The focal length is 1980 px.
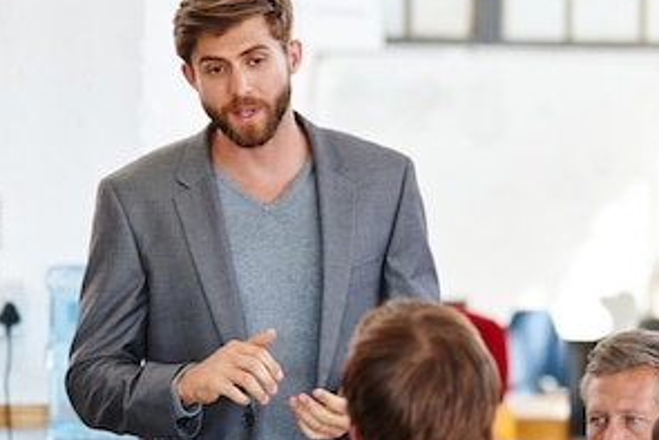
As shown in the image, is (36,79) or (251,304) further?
(36,79)

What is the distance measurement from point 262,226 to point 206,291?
5.4 inches

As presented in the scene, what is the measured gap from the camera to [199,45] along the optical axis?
298cm

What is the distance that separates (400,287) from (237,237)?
0.87ft

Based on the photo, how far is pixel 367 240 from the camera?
3.05 m

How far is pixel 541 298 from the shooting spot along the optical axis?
415 inches

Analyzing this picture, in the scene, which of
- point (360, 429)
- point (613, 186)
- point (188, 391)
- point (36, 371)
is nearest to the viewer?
point (360, 429)

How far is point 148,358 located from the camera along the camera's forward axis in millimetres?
3146

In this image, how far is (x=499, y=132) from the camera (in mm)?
10453

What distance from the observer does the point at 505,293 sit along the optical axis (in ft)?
34.4

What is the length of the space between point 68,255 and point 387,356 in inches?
110

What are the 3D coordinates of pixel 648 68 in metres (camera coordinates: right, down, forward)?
(1.68, -0.80, 10.55)

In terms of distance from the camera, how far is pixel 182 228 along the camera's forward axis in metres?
3.03

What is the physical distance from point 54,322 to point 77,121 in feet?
1.58

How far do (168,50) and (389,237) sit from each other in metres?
7.31

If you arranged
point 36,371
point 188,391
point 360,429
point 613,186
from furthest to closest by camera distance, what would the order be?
point 613,186 > point 36,371 > point 188,391 > point 360,429

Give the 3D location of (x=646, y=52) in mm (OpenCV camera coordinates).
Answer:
(1673, -885, 10572)

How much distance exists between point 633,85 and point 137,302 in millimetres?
7739

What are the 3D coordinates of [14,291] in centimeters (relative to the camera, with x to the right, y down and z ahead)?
(-74, 17, 462)

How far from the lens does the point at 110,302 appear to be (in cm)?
306

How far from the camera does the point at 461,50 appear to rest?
10.4m

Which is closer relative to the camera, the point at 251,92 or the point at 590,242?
the point at 251,92

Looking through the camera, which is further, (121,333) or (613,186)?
(613,186)
